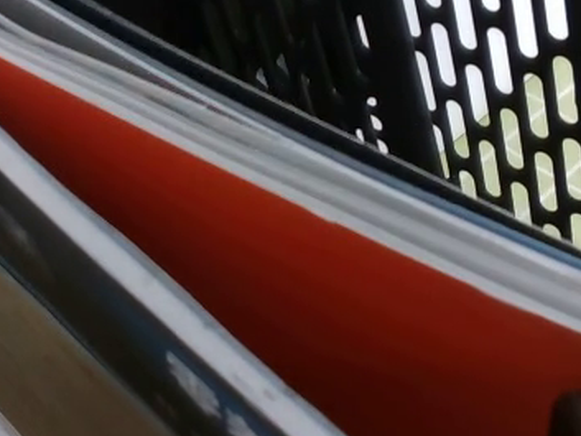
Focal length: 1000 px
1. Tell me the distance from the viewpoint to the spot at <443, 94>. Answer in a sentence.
It's roughly 34.7 cm from the lens.
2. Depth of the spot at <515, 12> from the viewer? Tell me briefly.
31.3 cm or so.
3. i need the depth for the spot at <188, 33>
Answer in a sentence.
That's 29.7 cm.
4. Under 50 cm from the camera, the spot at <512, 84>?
Yes.
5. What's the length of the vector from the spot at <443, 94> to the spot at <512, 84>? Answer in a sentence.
They're about 2.7 cm apart.
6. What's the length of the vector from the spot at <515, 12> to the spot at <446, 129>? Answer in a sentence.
It comes to 5.5 cm.
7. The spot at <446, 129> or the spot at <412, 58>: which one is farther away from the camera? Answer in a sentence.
It would be the spot at <446, 129>.
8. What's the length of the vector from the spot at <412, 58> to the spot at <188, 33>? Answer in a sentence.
I'd say 7.9 cm.
